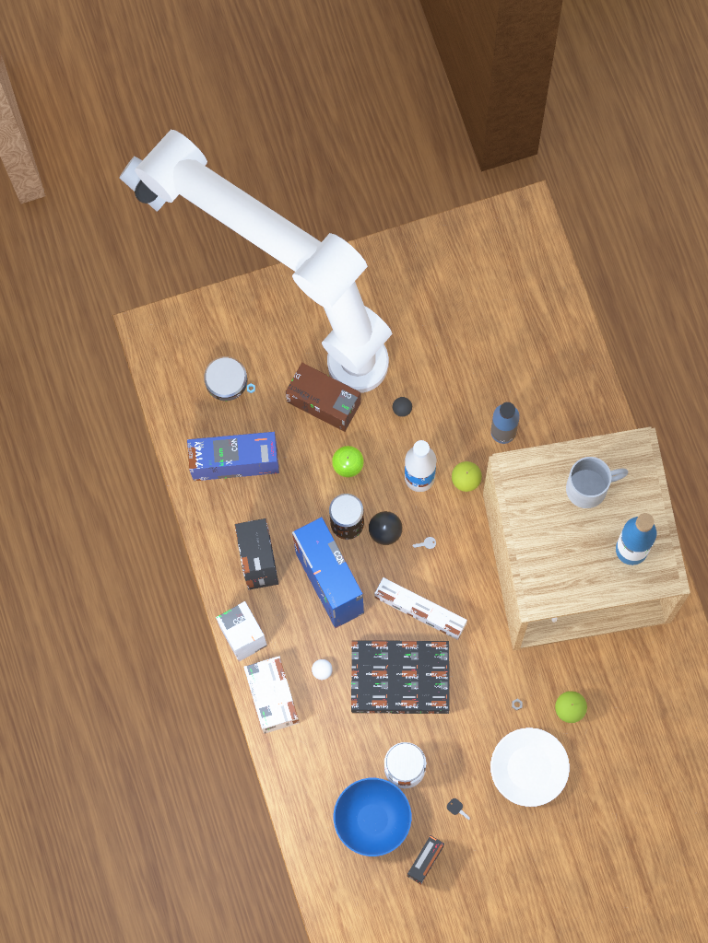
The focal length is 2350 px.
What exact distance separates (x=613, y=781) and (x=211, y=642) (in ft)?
4.114

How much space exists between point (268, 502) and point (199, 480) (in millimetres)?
144

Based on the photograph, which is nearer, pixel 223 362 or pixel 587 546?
pixel 587 546

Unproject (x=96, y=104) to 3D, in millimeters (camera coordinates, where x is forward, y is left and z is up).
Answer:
(5737, 630, 898)

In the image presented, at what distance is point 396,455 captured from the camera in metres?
4.650

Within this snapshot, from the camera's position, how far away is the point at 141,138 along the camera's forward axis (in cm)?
571.4

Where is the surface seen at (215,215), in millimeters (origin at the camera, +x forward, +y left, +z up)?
(4349, 257, 474)

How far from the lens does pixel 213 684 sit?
17.681ft

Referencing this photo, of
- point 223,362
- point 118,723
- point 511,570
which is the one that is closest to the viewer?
point 511,570

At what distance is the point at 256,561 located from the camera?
174.21 inches

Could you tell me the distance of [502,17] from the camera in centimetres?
484.1

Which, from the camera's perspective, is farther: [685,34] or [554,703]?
[685,34]

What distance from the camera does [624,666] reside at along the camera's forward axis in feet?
14.903

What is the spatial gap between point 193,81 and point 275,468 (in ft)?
4.948

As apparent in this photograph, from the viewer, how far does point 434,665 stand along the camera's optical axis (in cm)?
450.0

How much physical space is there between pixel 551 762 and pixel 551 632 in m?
0.253

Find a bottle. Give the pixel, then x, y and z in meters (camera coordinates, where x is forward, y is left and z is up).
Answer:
[419,467], at (4.475, -0.126, 0.008)

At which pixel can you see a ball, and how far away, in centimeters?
(385,528), 454.7 centimeters

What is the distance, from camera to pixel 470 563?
4596 millimetres
